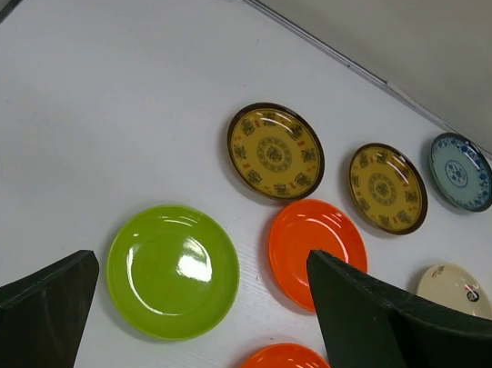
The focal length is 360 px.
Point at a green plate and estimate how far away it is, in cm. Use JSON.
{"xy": [172, 263], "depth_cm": 40.3}
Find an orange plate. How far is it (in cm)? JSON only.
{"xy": [309, 224], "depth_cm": 48.2}
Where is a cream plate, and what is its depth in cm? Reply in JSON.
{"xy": [446, 285], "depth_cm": 53.3}
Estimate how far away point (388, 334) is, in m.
0.08
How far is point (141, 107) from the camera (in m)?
0.46
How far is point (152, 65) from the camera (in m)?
0.48
